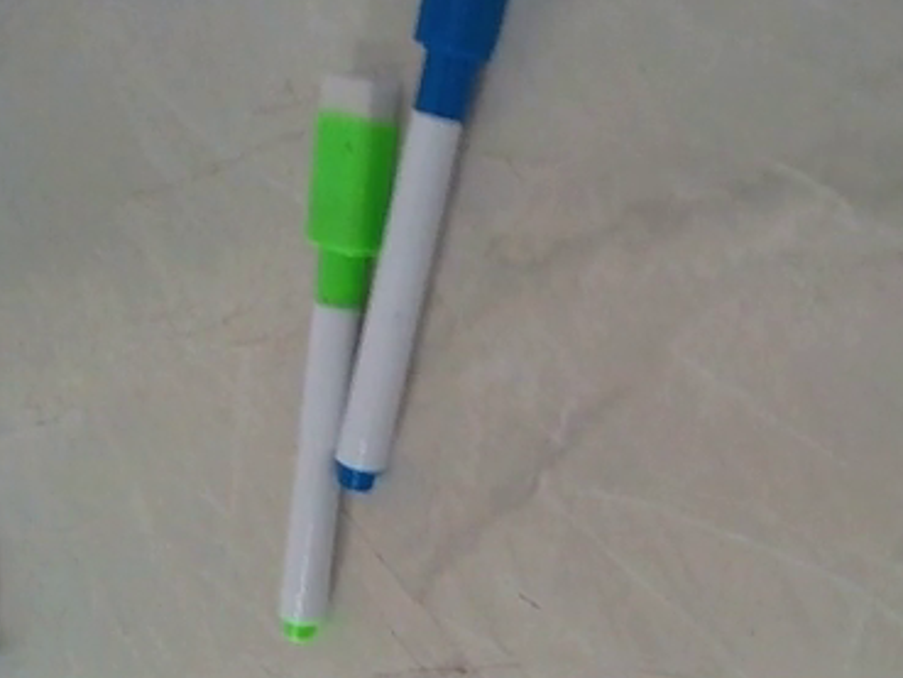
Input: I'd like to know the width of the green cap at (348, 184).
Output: 0.015 m
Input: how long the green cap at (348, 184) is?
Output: 0.041 m
